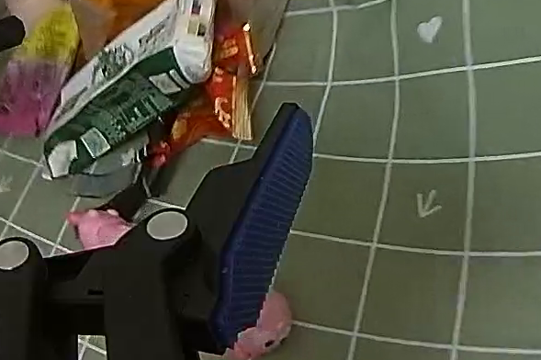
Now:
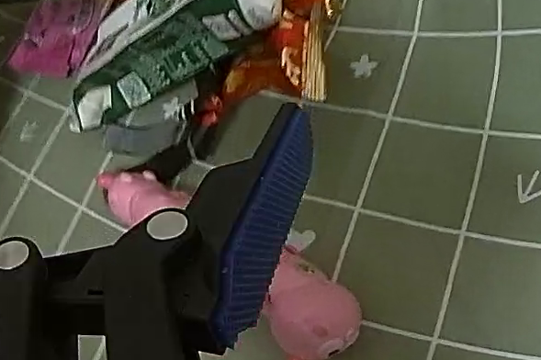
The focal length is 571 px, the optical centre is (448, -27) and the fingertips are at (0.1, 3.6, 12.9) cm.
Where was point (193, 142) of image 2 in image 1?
[148, 182]
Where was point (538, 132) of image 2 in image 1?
[433, 158]
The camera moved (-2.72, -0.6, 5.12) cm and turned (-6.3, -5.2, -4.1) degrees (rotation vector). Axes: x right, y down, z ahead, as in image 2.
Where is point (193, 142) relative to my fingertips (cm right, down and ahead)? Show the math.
Same point in image 1: (148, 182)
Lens distortion: too large to triangulate
Depth by eye ≈ 25.6 cm
Right of the camera ≈ -12.7 cm
Down from the camera ≈ 8.5 cm
Offset = (right, down, depth) − fingertips = (-12.7, 8.5, 25.6) − (0.1, 3.6, 12.9) = (-12.8, 4.9, 12.7) cm
Is that point where the fingertips would close? no
